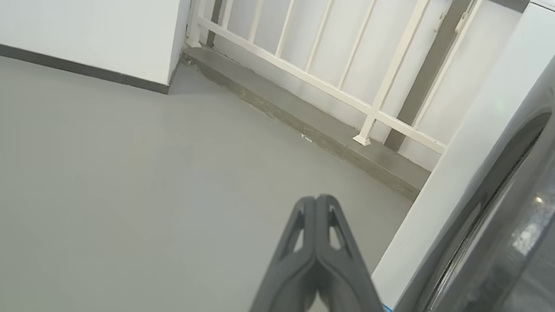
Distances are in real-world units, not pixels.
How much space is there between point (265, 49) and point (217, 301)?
1061 millimetres

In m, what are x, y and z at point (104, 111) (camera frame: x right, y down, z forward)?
(-0.546, -0.142, 1.164)

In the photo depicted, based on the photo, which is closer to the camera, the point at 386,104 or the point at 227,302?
the point at 227,302

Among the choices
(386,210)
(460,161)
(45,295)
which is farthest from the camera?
(386,210)

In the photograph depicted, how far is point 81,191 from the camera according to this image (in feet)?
2.823

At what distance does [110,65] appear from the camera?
1.292 m

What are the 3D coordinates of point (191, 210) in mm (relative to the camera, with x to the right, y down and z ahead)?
(-213, 137, 902)

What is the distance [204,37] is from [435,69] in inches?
42.10

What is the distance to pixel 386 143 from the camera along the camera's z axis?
1300mm

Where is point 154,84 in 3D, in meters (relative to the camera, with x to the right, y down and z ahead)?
(-0.450, -0.266, 1.332)

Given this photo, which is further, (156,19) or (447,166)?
(156,19)

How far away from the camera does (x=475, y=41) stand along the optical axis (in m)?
1.035

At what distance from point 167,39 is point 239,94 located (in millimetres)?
365

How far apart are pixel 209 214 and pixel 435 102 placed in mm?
840

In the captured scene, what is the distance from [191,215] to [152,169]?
19.8 cm

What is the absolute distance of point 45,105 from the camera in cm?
110.2

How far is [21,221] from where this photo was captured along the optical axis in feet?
2.472

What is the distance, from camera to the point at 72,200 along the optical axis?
2.731 ft

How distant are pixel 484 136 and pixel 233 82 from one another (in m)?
1.172

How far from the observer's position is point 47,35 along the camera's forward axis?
4.045ft

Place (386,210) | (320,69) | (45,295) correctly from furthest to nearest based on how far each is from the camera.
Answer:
(320,69)
(386,210)
(45,295)

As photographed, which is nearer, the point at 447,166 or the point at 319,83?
the point at 447,166

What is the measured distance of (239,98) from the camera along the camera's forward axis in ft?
4.960
